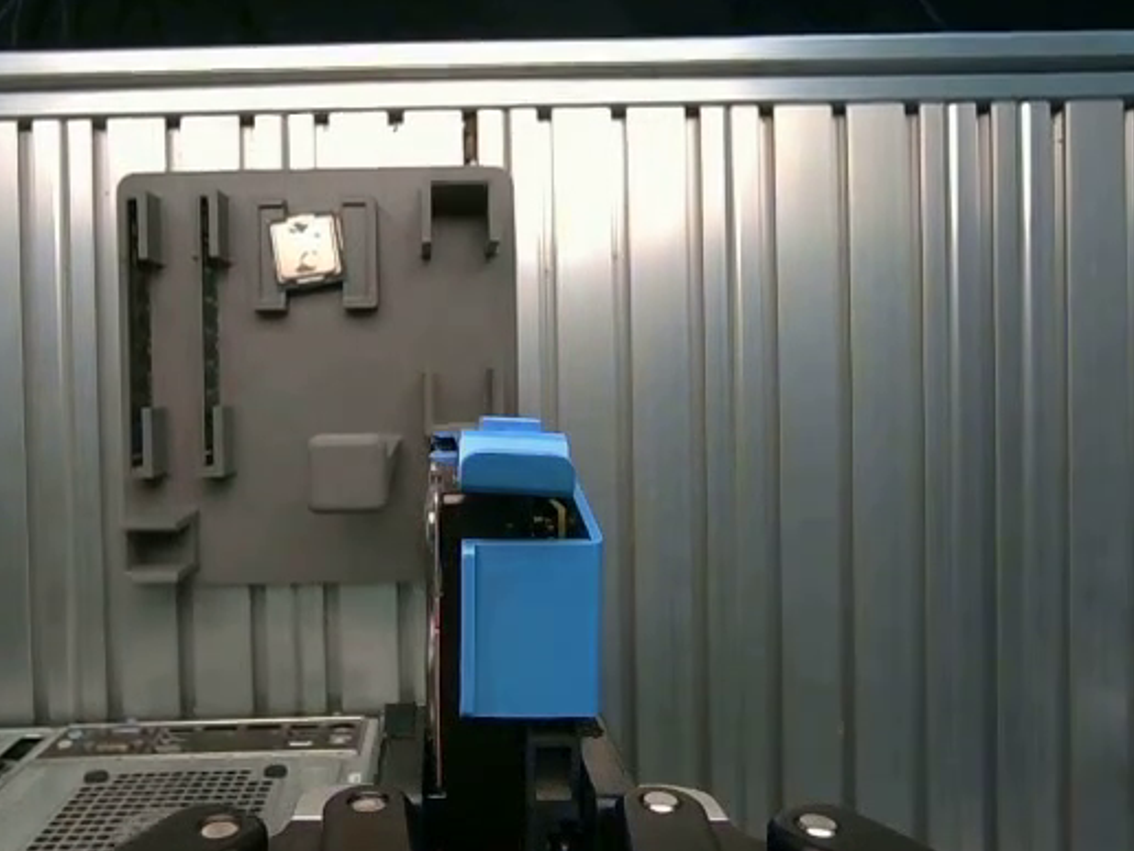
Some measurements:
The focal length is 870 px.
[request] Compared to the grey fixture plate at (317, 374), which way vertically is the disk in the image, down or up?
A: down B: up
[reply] A
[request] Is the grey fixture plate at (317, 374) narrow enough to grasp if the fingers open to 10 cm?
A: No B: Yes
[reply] A
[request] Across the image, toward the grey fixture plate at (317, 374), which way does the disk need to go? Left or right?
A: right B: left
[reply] B
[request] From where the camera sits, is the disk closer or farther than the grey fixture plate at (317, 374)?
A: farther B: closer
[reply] B
